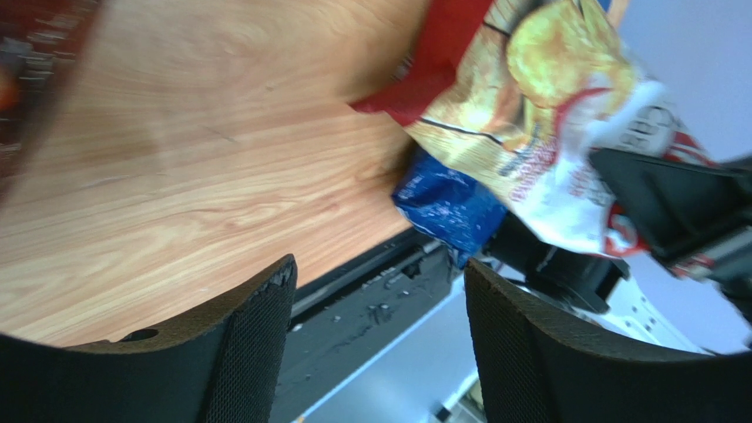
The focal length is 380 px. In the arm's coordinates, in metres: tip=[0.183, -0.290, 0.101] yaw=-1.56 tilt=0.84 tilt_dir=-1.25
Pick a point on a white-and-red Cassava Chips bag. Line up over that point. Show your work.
White-and-red Cassava Chips bag: at (507, 101)
Where the gripper would land: (249, 176)
Offset right in the picture ~ 0.131 m
Offset up in the picture ~ 0.025 m
Picture right, in the arm's axes = (cos(yaw), sin(yaw)) = (cos(-1.56), sin(-1.56)) = (0.011, -1.000)
Picture up, in the arm's axes = (-sin(yaw), cos(yaw)) = (1.000, 0.011)
Move = offset right * picture right + offset up * picture up = 0.131 * (0.011, -1.000) + 0.025 * (1.000, 0.011) = (0.026, -0.131) m
New position = tip + move = (0.183, -0.290) + (0.026, -0.131) = (0.209, -0.421) m
Distance to move = sqrt(0.026**2 + (-0.131)**2) = 0.134 m
Lined up to begin with (within 0.02 m)? 0.134 >= 0.02, so no
